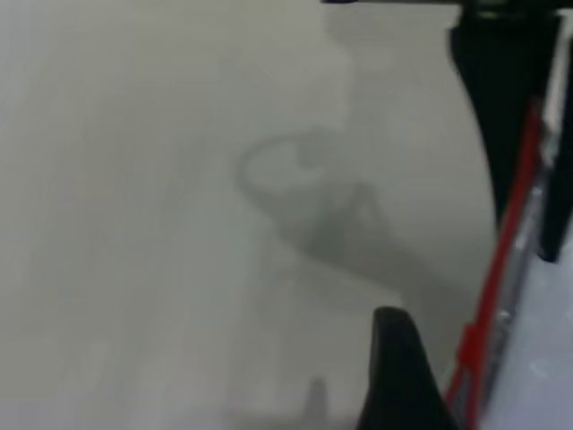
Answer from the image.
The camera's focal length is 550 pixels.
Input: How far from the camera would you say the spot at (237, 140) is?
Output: 32 centimeters.
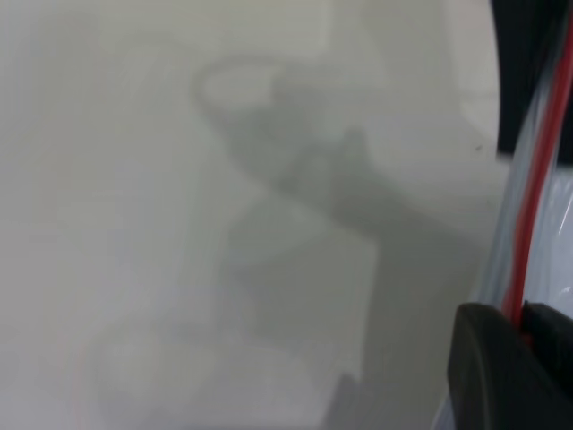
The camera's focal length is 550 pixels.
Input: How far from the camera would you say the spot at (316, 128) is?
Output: 27 centimeters.
